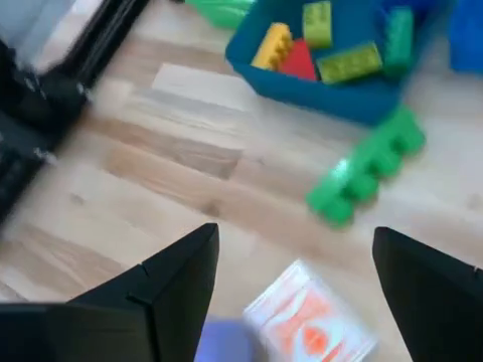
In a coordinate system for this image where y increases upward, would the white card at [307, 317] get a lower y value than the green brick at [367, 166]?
yes
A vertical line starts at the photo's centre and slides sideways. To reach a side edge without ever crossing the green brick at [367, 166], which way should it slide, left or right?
left
